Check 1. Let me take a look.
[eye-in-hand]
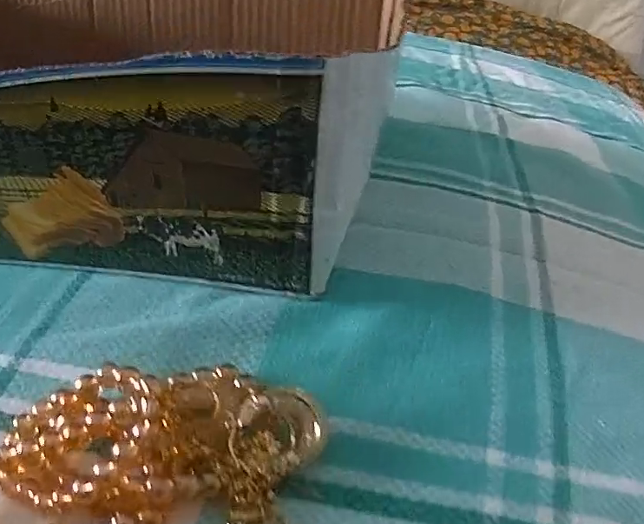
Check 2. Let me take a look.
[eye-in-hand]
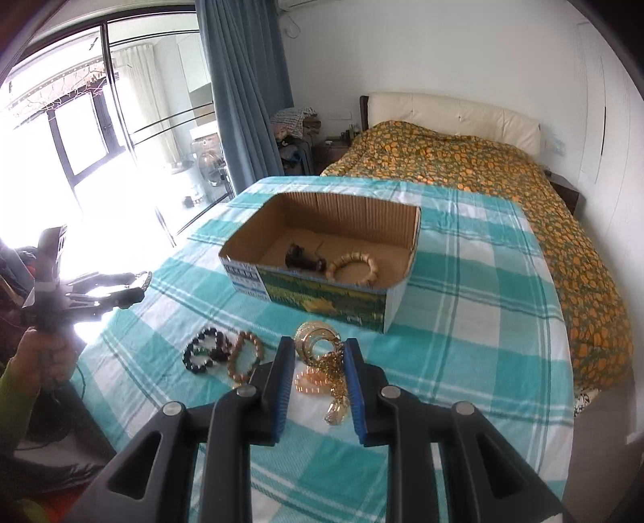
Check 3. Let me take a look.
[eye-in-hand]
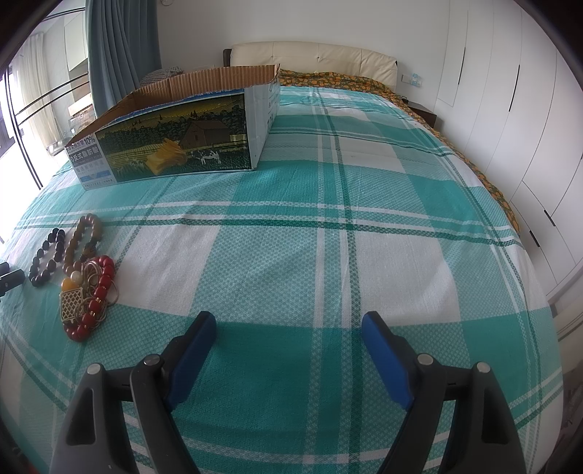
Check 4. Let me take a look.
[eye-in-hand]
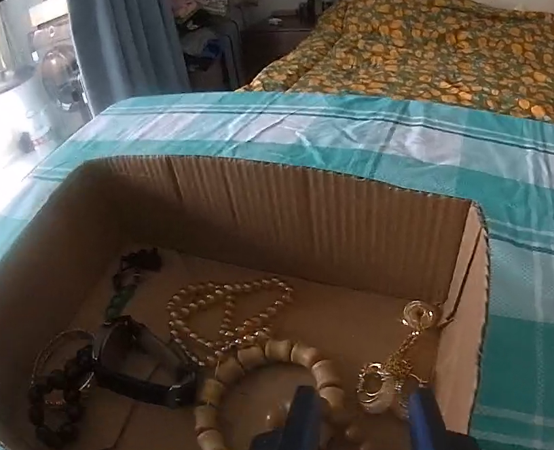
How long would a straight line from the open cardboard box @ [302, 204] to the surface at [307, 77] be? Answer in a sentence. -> They're about 1260 mm apart.
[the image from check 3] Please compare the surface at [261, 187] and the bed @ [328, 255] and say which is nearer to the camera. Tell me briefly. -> Closer: the bed @ [328, 255]
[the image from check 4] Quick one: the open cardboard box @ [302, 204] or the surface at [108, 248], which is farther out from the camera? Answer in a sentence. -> The surface at [108, 248] lies farther out.
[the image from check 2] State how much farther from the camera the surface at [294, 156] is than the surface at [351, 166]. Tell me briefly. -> Around 532 mm, I think.
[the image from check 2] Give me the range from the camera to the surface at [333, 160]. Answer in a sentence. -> It's roughly 2328 mm from the lens.
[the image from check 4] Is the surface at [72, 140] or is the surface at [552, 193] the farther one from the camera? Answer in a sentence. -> The surface at [72, 140] is the more distant one.
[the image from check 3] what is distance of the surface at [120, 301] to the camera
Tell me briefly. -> 123 mm, roughly.
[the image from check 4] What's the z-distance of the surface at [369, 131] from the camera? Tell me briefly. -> 457 mm or so.
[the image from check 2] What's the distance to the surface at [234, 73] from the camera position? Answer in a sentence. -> Its depth is about 1301 mm.
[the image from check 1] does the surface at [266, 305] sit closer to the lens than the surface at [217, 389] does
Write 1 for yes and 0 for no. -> 0
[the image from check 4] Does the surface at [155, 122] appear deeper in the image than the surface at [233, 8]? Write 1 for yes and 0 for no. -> 0
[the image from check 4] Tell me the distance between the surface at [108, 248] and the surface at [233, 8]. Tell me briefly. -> Best guess: 2126 mm.
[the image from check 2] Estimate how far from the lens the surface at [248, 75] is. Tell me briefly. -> About 1390 mm from the camera.
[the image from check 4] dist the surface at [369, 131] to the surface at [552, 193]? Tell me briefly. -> Looks like 210 mm.
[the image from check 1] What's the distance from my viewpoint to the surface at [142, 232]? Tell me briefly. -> Close to 182 mm.
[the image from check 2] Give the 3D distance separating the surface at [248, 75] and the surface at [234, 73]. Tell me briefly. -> 128 mm
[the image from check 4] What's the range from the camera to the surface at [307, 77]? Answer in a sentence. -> It's 1403 mm away.
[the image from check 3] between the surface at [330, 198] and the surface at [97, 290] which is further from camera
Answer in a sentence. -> The surface at [330, 198] is the more distant one.
